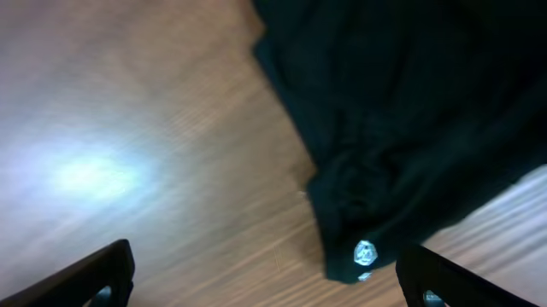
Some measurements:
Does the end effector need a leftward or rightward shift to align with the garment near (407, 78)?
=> right
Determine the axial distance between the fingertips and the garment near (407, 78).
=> 15.0 cm
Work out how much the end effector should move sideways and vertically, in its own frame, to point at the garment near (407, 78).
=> 10.6 cm right, then 3.5 cm up
